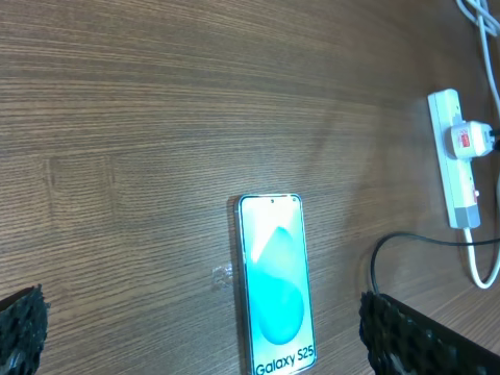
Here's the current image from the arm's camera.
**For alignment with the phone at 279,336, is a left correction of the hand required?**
No.

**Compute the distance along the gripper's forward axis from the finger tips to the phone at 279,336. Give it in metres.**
About 0.116 metres.

